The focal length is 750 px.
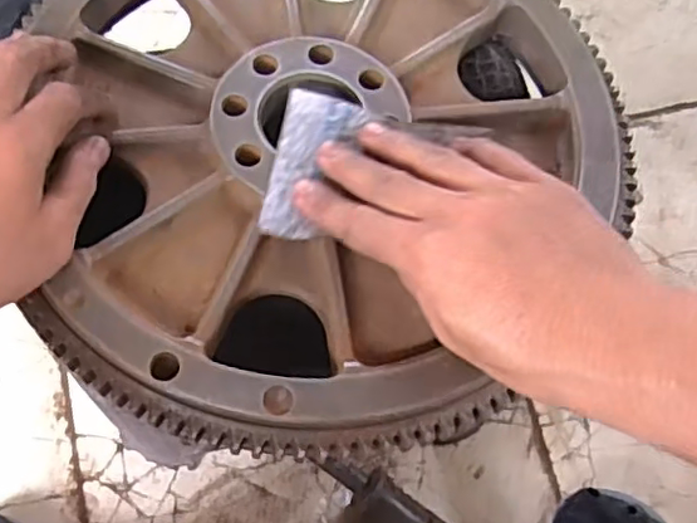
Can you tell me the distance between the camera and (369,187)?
1.075ft

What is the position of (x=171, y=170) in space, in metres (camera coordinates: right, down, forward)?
(-0.088, -0.044, 0.363)

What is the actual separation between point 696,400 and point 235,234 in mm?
202

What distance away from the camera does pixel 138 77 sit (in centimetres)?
38.6

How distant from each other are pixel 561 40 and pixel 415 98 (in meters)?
0.08

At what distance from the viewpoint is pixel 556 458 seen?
665 millimetres

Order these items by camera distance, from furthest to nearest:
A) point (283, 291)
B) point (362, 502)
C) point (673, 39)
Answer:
point (673, 39), point (362, 502), point (283, 291)

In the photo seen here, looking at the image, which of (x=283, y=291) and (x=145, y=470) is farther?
(x=145, y=470)

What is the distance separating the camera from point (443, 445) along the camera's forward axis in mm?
660

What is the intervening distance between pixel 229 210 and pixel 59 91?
3.60 inches

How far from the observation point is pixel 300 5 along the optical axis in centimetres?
41.0

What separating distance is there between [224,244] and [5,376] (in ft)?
1.36

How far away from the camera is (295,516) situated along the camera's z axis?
63.4 centimetres

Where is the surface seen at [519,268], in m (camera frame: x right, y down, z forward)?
(0.060, 0.003, 0.274)

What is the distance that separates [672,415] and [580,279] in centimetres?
5.3

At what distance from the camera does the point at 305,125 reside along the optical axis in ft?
1.19

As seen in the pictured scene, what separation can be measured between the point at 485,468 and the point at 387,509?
11.5cm

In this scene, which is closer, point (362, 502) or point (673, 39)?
point (362, 502)

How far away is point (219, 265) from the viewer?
0.34 metres

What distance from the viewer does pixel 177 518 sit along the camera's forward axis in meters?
0.62

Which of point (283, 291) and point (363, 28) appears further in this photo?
point (363, 28)

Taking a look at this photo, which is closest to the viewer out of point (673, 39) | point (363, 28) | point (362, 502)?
point (363, 28)

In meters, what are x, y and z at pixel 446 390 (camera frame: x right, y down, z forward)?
(0.040, 0.055, 0.320)
